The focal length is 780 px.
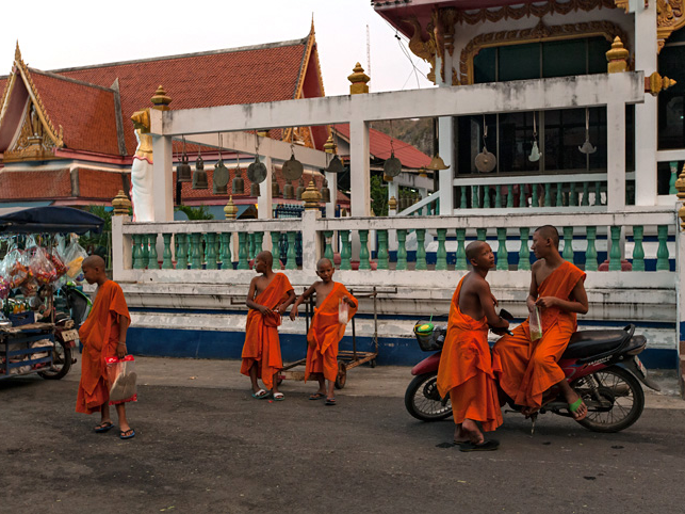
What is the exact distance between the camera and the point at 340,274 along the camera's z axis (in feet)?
30.0

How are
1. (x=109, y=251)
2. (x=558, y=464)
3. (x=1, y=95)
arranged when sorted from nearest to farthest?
(x=558, y=464), (x=109, y=251), (x=1, y=95)

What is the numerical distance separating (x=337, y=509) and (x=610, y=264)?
4.83m

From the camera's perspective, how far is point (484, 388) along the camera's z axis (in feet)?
18.0

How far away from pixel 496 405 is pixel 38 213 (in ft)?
18.3

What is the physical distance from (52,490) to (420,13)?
1016 centimetres

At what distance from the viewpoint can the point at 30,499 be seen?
466 cm

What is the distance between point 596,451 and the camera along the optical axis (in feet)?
17.6

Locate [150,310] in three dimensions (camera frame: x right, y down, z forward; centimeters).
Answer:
(-253, 71, 1027)

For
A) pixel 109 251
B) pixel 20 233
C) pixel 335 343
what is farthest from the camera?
pixel 109 251

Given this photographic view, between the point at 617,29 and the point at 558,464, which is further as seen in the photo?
the point at 617,29

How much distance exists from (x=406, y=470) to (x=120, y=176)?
23062 mm

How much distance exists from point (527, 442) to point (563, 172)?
24.3 ft

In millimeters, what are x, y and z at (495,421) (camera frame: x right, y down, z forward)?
(1088, 1167, 5493)

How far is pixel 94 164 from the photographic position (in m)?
25.7

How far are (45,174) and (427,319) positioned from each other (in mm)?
19776

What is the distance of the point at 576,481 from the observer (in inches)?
185

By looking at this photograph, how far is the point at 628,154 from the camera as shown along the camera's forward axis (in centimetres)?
1149

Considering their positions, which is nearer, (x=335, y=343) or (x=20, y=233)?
(x=335, y=343)

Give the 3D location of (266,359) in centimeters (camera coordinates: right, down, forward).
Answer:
(-72, 98, 742)

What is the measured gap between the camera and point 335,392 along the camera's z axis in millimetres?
7556

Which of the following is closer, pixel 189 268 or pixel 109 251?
pixel 189 268

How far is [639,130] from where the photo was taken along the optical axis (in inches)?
421
